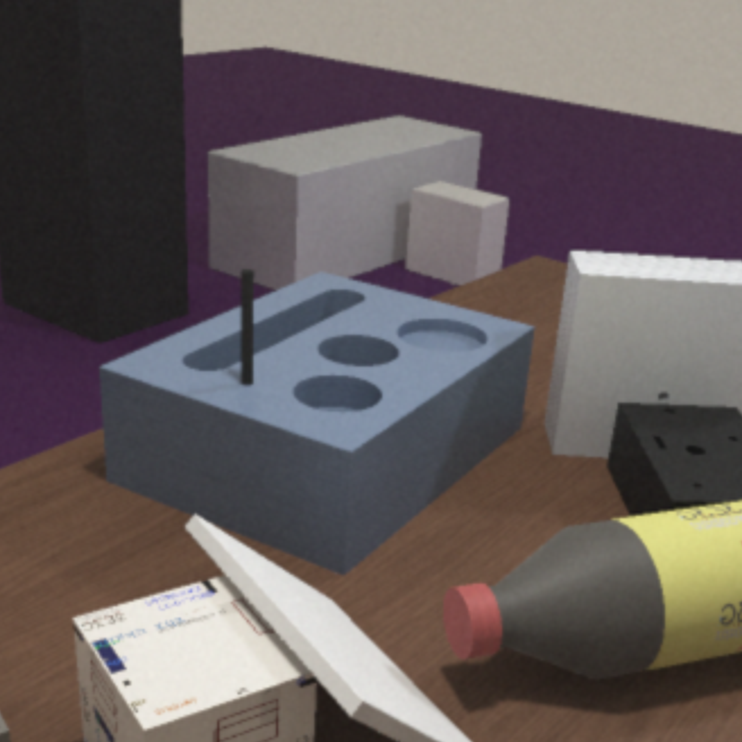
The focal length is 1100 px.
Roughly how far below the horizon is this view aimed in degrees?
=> 23
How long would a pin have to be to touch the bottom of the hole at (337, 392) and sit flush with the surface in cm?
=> 2
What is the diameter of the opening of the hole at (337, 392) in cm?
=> 5
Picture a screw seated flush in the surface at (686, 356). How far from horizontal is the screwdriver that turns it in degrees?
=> 0
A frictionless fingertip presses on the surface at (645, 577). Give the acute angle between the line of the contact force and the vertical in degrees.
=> 41
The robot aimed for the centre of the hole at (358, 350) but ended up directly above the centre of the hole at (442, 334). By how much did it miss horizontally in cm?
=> 6
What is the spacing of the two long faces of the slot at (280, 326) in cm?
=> 3
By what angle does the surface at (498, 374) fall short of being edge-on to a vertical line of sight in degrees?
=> 0
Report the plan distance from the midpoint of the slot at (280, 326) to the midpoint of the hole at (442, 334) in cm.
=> 9
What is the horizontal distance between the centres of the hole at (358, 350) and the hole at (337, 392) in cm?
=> 6
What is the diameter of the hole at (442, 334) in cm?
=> 5
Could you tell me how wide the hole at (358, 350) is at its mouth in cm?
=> 5
